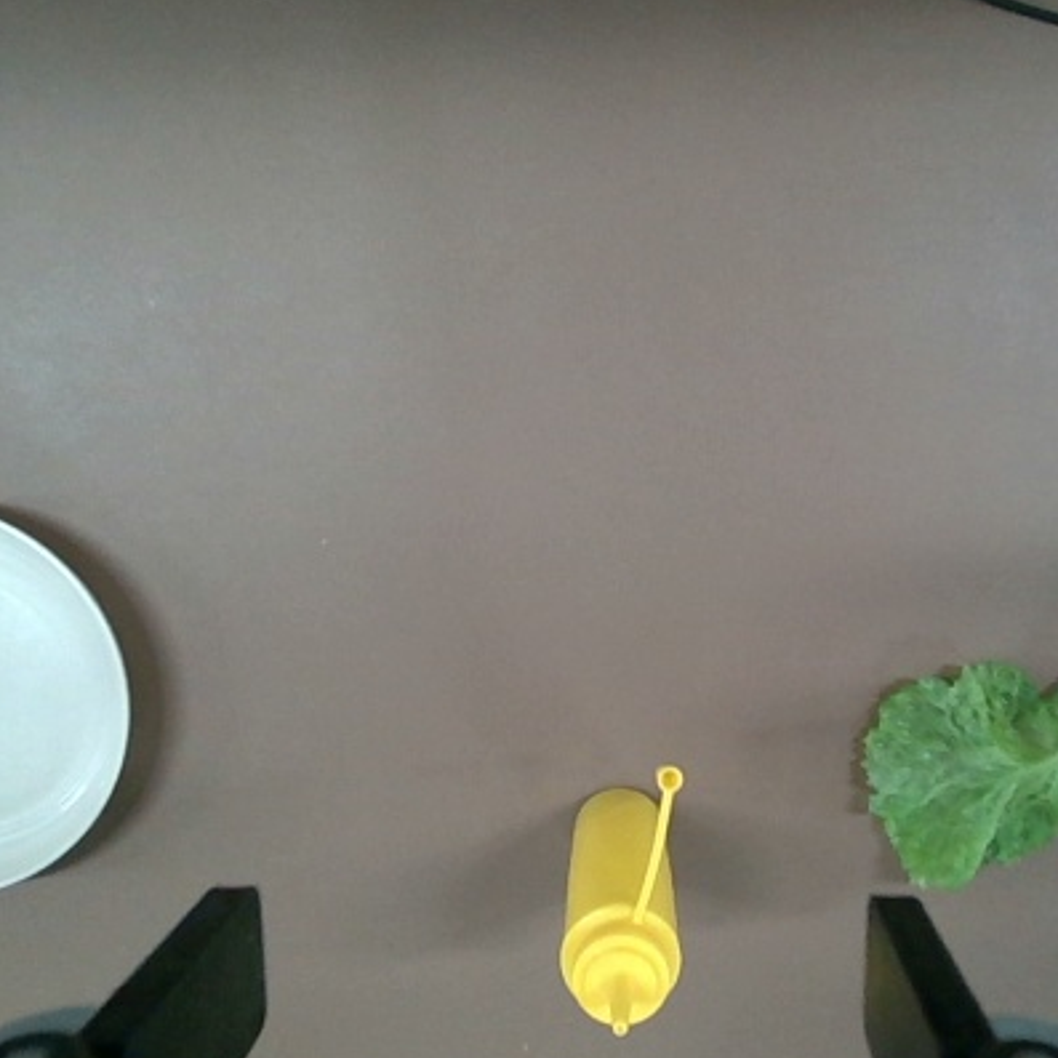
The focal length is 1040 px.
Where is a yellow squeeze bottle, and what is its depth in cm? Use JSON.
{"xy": [619, 952], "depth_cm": 39.9}
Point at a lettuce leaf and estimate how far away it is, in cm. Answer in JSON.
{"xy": [982, 758], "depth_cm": 52.8}
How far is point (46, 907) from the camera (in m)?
0.54
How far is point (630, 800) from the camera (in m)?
0.53
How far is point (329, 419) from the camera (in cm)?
51.6
